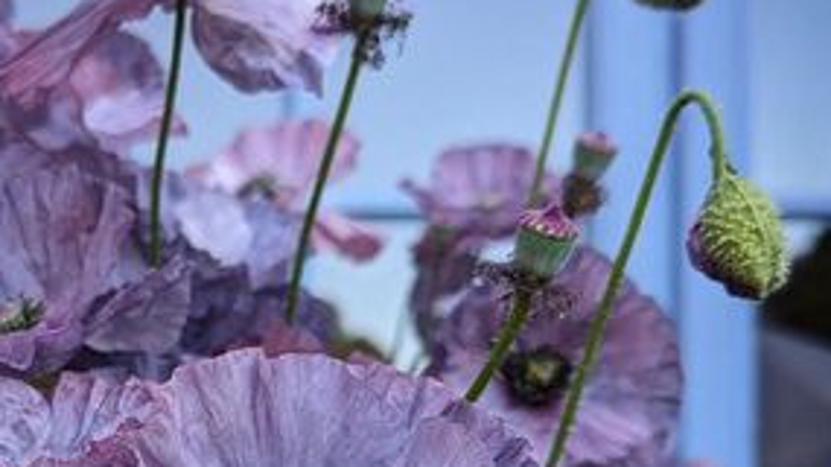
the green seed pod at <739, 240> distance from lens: 48.7 cm
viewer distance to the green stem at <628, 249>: 49.1 cm
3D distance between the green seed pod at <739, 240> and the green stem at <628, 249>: 1.8 cm
